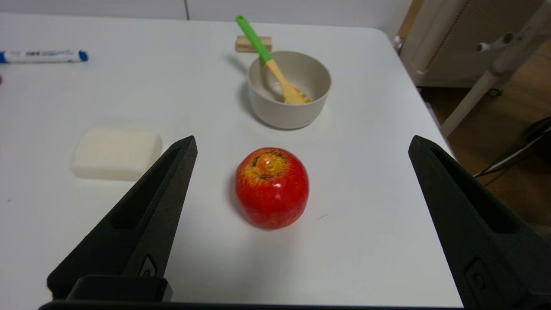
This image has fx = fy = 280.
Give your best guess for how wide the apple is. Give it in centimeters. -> 7.2 cm
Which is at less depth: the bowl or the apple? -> the apple
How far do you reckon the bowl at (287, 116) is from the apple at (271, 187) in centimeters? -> 13.4 cm
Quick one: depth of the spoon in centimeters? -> 39.2 cm
